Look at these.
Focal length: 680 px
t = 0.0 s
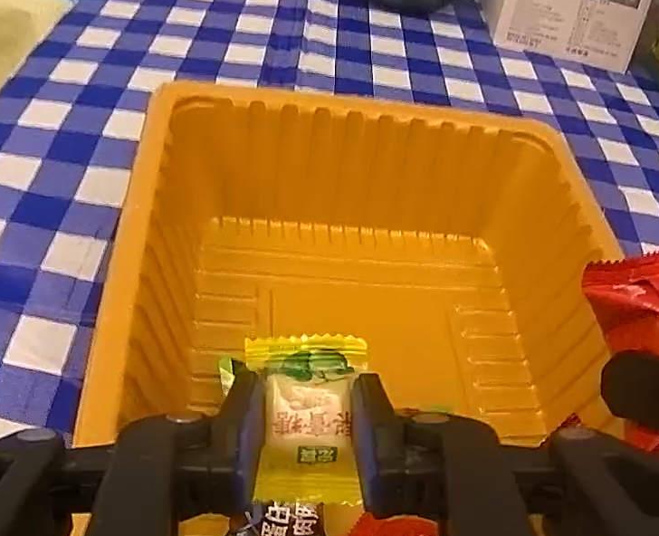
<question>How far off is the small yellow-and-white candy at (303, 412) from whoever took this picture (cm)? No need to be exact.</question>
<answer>14 cm</answer>
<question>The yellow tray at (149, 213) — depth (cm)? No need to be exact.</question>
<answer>25 cm</answer>
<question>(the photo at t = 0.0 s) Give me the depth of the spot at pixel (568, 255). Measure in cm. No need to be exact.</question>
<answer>30 cm</answer>
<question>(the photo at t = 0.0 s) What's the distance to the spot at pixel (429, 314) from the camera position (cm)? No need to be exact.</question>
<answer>32 cm</answer>
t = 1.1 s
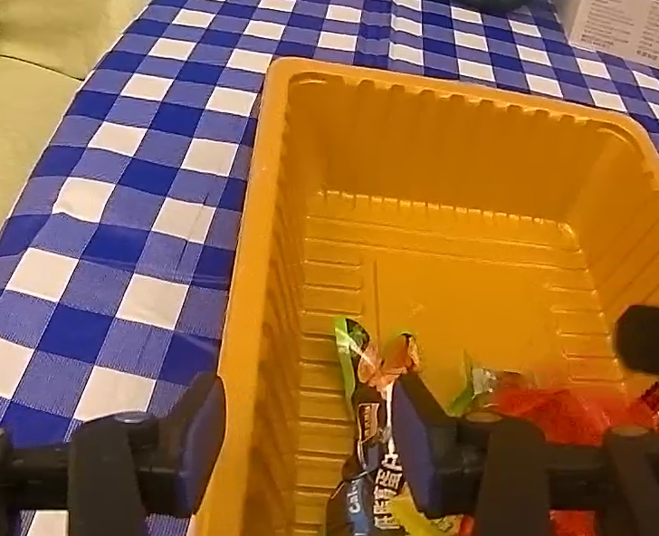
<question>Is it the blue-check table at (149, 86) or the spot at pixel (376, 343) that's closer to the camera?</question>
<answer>the spot at pixel (376, 343)</answer>
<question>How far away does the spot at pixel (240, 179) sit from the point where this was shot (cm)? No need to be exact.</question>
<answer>36 cm</answer>
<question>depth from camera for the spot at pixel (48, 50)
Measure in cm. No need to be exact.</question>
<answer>101 cm</answer>
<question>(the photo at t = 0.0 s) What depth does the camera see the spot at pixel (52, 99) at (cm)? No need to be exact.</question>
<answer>40 cm</answer>
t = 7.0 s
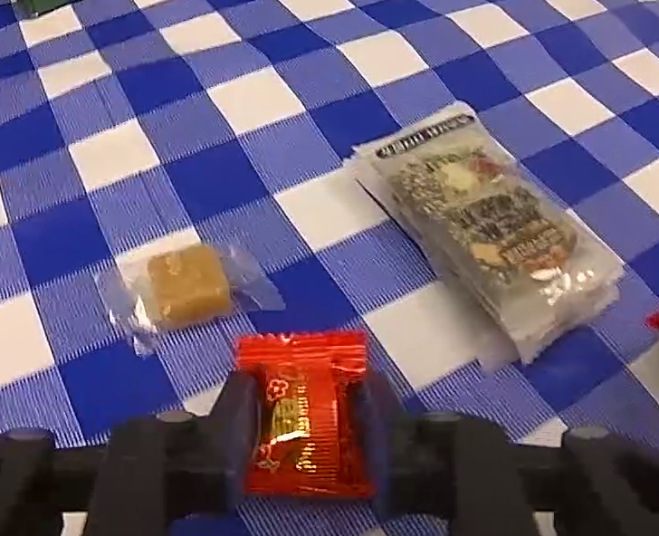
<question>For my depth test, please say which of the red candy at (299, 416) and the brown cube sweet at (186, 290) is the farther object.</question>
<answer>the brown cube sweet</answer>
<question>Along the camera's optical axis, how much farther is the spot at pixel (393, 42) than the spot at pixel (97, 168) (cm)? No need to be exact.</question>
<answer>5 cm</answer>
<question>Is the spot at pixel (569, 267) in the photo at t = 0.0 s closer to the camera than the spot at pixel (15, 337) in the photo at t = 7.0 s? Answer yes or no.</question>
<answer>no</answer>
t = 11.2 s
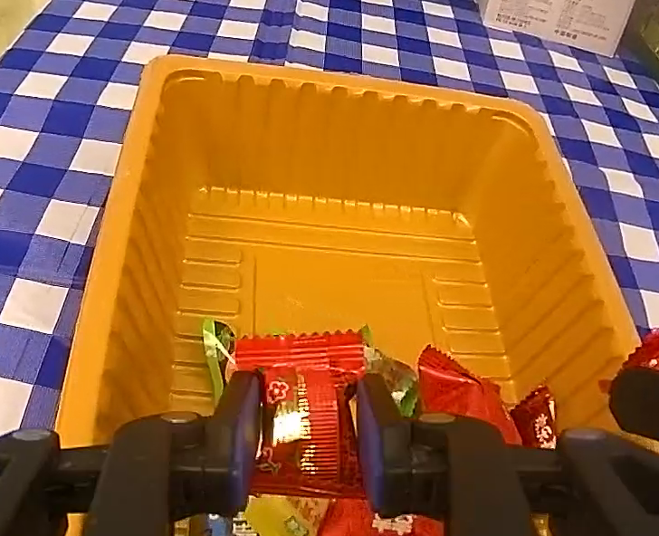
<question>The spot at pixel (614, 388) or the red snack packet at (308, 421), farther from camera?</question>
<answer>the spot at pixel (614, 388)</answer>
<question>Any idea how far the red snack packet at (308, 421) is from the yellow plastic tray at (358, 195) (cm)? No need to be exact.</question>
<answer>24 cm</answer>
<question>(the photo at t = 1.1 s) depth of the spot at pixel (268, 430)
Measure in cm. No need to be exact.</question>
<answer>21 cm</answer>
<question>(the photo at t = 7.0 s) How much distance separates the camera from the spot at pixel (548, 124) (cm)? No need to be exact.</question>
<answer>24 cm</answer>
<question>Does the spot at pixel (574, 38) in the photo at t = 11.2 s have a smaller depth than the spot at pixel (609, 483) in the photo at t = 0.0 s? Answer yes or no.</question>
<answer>no</answer>
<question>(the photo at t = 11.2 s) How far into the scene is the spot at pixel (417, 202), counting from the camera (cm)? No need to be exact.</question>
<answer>37 cm</answer>
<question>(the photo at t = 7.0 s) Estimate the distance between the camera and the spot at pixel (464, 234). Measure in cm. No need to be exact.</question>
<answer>18 cm</answer>
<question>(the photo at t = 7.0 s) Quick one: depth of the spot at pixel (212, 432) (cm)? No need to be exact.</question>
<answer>11 cm</answer>
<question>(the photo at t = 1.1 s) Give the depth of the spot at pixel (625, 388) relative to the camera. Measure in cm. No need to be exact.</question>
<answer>30 cm</answer>
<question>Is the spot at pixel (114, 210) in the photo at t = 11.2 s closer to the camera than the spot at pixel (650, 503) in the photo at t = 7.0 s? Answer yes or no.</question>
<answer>no</answer>
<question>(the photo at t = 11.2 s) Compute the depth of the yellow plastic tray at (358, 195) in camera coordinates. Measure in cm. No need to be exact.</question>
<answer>37 cm</answer>
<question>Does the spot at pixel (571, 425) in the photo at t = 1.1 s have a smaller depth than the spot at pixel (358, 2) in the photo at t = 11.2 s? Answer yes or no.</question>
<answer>yes</answer>
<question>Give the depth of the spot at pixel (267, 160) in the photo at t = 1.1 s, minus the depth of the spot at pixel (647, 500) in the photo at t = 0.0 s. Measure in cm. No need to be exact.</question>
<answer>19 cm</answer>
